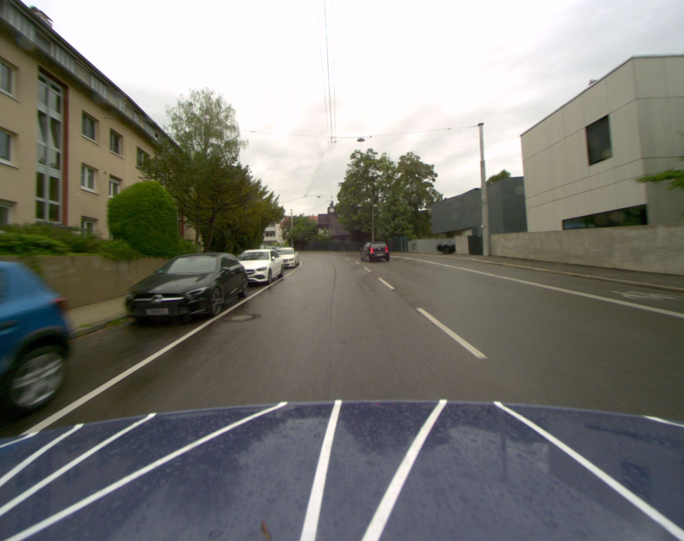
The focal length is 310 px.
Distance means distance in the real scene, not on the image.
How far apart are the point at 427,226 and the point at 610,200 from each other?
3011 cm

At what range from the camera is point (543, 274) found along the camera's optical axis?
40.0 ft

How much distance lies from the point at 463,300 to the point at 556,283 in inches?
166

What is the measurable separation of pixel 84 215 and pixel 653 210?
24.9 metres

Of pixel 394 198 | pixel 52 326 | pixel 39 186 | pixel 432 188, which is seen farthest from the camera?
pixel 432 188

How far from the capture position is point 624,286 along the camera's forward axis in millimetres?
8843

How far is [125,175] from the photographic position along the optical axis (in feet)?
61.9

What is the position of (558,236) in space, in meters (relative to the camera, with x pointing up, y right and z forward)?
(1.51, 9.35, 13.42)

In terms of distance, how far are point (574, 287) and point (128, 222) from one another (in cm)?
1380

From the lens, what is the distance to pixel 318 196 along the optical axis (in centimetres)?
4012

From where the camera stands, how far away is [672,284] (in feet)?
27.5

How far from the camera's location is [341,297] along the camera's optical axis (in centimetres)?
964

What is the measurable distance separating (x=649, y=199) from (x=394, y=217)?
96.7 feet

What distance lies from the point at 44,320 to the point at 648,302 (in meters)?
10.9

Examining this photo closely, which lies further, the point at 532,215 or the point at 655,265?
the point at 532,215

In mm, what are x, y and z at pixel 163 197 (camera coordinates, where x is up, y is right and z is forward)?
(2621, -6434, 10886)

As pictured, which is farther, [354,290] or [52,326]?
[354,290]

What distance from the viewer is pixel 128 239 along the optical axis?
9.62m

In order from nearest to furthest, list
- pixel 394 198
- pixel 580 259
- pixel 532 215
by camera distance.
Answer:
pixel 580 259, pixel 532 215, pixel 394 198

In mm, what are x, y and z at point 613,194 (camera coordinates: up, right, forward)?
(3070, 10963, 12442)

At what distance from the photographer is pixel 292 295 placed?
10.4 meters

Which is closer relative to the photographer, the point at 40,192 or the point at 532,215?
the point at 40,192

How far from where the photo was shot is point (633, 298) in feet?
25.1
